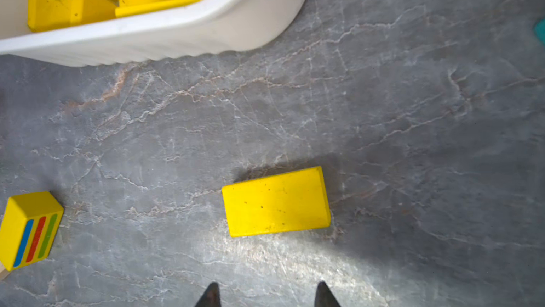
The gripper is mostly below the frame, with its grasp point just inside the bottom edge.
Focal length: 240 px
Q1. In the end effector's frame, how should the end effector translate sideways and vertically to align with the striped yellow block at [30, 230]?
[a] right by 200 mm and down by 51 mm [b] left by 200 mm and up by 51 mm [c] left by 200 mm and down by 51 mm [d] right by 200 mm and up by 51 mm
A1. c

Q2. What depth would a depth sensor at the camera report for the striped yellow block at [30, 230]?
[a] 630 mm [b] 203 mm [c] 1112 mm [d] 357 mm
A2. b

